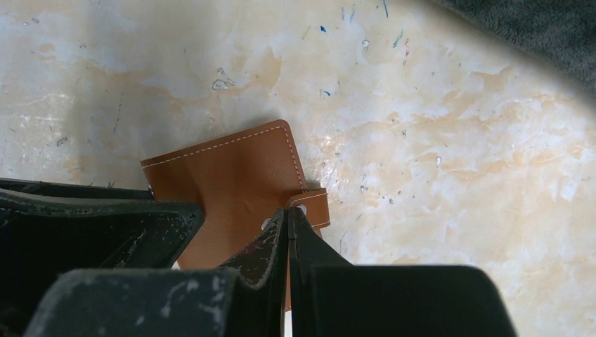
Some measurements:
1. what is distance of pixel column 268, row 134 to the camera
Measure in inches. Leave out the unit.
6.2
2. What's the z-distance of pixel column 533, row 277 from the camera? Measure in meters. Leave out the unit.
0.222
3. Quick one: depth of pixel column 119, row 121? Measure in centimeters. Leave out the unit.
15.9
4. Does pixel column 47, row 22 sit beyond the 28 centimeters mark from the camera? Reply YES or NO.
NO
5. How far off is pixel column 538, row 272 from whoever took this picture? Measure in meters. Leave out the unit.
0.221
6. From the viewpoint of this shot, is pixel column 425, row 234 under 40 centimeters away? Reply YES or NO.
YES
